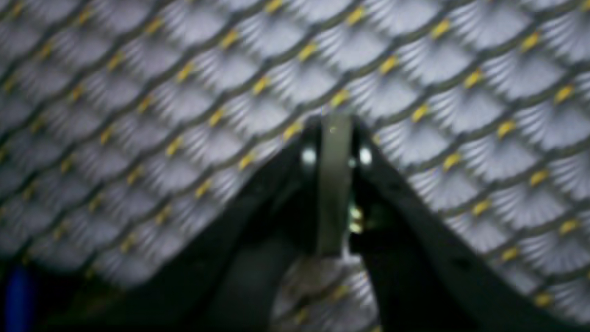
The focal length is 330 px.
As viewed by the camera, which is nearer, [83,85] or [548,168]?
[548,168]

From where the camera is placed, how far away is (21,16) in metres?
0.187

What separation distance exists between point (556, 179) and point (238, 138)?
0.155 meters

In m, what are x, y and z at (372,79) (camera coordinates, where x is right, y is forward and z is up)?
(0.037, 0.155, 0.042)

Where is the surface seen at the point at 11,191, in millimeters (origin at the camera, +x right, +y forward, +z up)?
(-161, 205, -14)

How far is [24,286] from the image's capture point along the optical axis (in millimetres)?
283

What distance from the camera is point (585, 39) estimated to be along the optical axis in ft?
0.435

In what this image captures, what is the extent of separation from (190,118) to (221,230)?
118 millimetres

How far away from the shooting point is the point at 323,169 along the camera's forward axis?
103mm

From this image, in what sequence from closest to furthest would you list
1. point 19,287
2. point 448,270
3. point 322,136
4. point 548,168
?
point 448,270, point 322,136, point 548,168, point 19,287

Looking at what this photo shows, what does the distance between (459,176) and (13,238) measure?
0.251 m

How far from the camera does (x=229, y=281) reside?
0.064 meters

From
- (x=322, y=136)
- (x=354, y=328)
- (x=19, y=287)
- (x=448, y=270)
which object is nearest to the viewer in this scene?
(x=448, y=270)

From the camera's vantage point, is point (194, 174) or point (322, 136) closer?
point (322, 136)

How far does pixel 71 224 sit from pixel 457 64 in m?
0.223

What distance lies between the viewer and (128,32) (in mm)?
176

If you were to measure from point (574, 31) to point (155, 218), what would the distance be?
22.5 cm

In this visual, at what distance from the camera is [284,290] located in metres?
0.180

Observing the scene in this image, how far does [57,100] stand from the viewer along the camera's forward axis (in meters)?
0.190

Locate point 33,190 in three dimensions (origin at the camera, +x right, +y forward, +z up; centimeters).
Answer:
(-14.7, 20.2, -1.4)

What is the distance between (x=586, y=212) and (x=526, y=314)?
136 mm

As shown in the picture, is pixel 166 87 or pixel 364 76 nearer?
pixel 364 76

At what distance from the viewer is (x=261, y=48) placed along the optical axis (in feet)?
0.538
